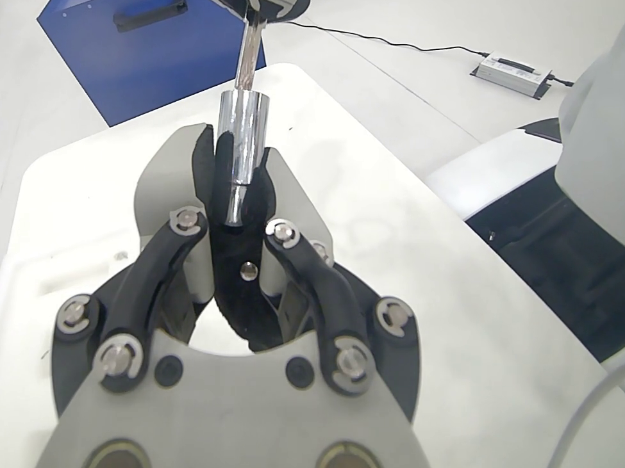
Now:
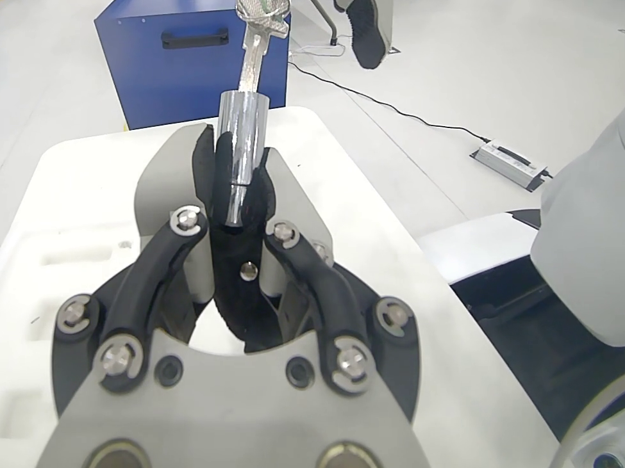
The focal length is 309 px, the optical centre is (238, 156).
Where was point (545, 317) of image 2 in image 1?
[573, 231]
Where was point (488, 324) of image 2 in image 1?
[514, 248]
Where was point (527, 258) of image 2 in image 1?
[549, 175]
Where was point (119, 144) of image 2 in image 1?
[103, 144]
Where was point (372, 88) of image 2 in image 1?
[357, 23]
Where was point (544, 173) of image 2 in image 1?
[550, 78]
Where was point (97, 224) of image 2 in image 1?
[87, 238]
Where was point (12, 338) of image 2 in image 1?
[25, 377]
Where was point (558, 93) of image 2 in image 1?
out of view
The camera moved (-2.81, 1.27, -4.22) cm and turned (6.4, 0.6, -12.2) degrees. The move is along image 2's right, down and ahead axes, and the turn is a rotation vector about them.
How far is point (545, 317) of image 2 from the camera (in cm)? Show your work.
Match in image 1: (573, 231)
Lens distortion: too large to triangulate
Depth by eye ≈ 58.3 cm
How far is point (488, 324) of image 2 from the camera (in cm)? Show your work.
Match in image 1: (514, 248)
Lens distortion: too large to triangulate
Depth by eye ≈ 63.0 cm
